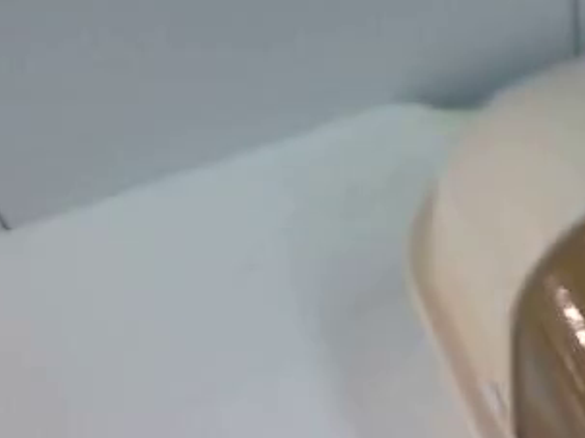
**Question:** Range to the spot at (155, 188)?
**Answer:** About 789 mm from the camera.

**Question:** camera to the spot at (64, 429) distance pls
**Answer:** The spot at (64, 429) sits about 690 mm away.

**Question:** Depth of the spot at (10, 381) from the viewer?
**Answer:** It's 717 mm away.

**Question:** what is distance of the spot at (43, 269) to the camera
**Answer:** About 765 mm from the camera.

